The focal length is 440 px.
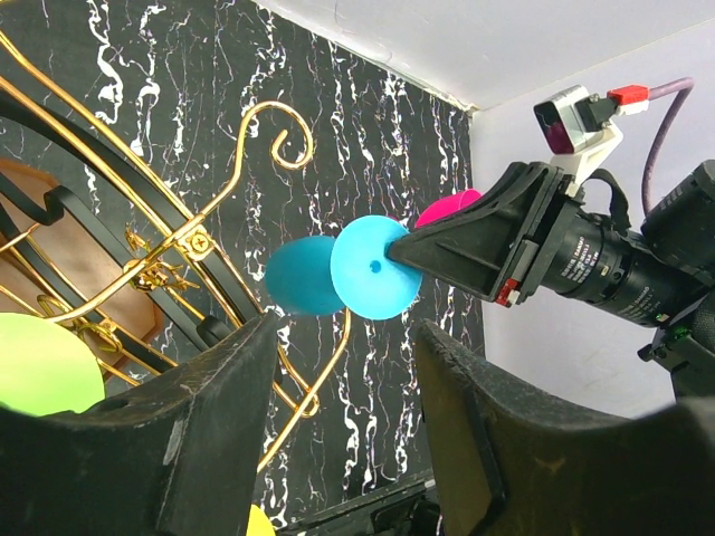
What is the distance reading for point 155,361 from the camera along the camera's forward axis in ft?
1.30

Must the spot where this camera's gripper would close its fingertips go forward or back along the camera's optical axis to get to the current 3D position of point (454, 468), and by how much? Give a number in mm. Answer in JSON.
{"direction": "back", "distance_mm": 57}

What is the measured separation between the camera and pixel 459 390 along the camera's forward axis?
0.09m

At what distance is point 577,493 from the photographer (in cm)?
4.9

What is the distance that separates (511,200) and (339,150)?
43.4 centimetres

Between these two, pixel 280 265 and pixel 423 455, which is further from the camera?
pixel 423 455

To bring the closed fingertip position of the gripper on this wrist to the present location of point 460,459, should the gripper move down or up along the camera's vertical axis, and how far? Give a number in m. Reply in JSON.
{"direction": "down", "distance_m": 0.019}

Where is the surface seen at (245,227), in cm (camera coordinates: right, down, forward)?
(-13.2, -5.5, 55.4)

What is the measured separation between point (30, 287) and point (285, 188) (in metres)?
0.32

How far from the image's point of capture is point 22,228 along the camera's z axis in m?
0.38

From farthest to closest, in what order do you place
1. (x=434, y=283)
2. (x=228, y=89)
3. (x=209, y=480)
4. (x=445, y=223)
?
(x=434, y=283)
(x=228, y=89)
(x=445, y=223)
(x=209, y=480)

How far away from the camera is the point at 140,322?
44.2 centimetres

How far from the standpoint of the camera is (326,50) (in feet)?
2.26

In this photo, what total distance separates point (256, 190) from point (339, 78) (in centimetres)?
26.3

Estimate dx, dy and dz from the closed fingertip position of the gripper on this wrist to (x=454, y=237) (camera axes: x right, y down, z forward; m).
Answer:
(0.076, -0.043, 0.163)

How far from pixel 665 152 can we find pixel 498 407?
853 millimetres

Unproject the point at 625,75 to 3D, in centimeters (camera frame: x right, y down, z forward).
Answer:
(49.4, -35.1, 77.4)

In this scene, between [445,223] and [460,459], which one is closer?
[460,459]

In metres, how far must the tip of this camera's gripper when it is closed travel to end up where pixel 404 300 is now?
0.18

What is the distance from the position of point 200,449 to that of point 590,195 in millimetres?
881

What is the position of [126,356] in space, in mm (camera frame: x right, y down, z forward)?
(-222, 86, 433)

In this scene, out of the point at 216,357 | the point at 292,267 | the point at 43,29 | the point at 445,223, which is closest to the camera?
the point at 216,357

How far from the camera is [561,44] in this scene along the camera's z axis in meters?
0.77

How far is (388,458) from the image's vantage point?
676 millimetres

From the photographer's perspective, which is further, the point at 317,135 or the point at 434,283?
the point at 434,283

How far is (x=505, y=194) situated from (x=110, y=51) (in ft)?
1.45

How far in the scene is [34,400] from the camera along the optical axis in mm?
171
